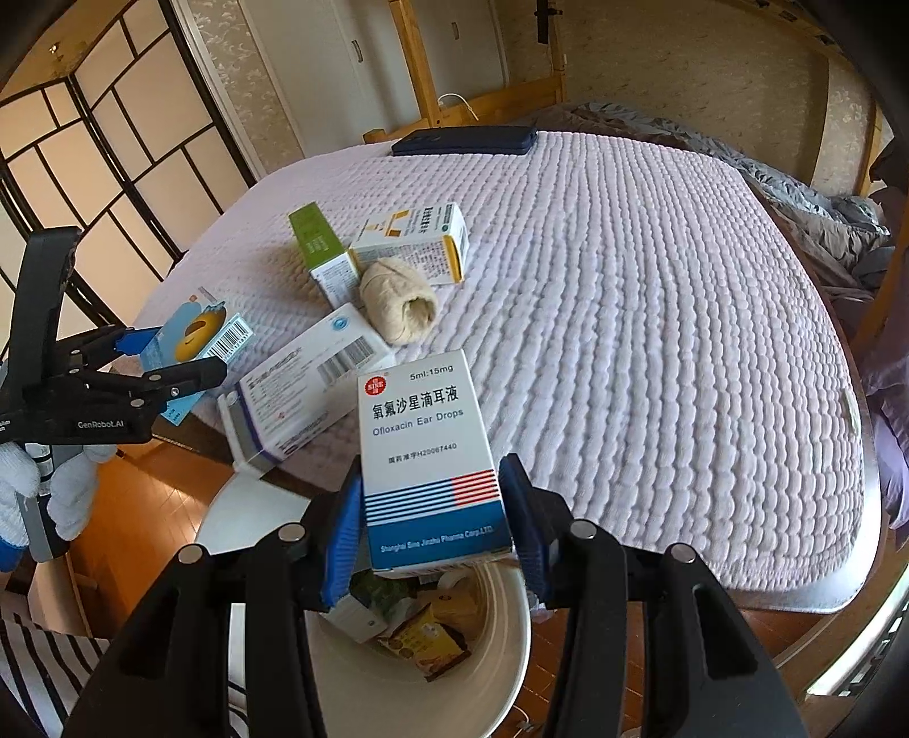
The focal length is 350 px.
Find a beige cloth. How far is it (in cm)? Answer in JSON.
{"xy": [399, 298], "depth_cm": 16.9}
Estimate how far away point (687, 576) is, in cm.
5.5
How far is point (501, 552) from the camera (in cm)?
9.1
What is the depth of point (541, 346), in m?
0.180
